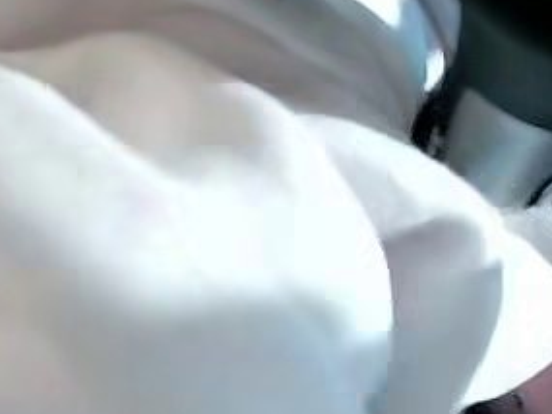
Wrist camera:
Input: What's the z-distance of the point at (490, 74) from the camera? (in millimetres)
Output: 73 millimetres
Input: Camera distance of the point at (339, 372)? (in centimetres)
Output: 7.0 centimetres
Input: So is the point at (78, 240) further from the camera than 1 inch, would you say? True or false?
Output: true
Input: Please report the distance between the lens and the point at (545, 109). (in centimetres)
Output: 7.4 centimetres
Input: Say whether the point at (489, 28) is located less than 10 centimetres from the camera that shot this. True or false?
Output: true
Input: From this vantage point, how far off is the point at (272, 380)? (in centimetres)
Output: 6.7 centimetres
